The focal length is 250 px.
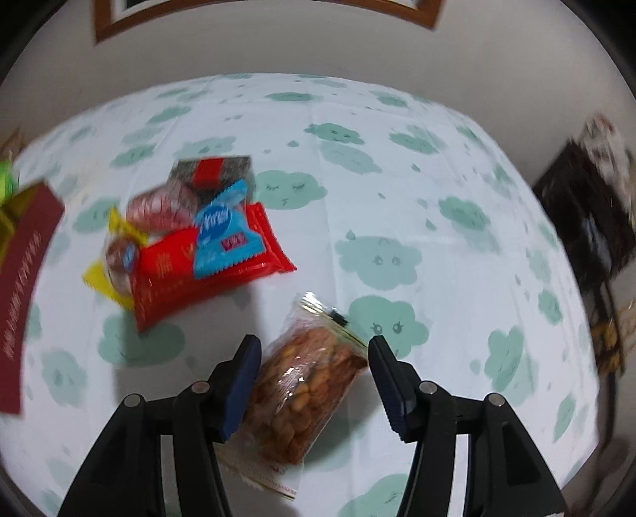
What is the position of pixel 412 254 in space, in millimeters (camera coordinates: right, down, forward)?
(77, -16, 178)

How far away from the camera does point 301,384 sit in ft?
0.339

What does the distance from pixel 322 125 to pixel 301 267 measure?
0.195 m

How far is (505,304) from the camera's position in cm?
17.1

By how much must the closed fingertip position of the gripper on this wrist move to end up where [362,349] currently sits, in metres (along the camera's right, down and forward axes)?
(0.026, 0.005, 0.001)

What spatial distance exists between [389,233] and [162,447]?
0.717 feet

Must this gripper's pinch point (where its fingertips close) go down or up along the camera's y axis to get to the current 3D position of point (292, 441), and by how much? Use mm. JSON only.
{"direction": "down", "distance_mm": 38}

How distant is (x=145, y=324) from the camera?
122 mm

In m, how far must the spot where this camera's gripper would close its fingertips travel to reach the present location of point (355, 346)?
0.022

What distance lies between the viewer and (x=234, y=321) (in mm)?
138

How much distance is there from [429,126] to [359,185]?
238mm

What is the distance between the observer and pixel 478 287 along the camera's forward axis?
0.174 meters

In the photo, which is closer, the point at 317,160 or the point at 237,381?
the point at 237,381

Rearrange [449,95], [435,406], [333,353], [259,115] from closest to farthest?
[435,406], [333,353], [259,115], [449,95]

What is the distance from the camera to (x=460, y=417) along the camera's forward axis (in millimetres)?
62

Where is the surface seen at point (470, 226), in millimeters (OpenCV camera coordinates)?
(159, -49, 207)

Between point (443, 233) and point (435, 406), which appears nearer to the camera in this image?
point (435, 406)

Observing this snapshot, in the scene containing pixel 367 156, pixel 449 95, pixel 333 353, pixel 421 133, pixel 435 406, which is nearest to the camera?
pixel 435 406

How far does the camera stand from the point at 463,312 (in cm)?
16.1

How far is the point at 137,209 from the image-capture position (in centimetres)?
12.7

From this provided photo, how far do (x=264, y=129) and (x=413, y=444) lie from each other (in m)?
0.314

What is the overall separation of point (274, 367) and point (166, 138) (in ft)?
0.913

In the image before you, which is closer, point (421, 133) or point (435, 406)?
point (435, 406)

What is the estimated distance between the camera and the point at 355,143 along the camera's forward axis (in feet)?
0.789

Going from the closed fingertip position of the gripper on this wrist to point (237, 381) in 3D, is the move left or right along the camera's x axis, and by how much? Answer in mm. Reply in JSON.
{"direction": "left", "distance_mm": 29}

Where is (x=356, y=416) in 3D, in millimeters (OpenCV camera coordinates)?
(24, 80, 121)

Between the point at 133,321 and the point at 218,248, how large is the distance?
0.265ft
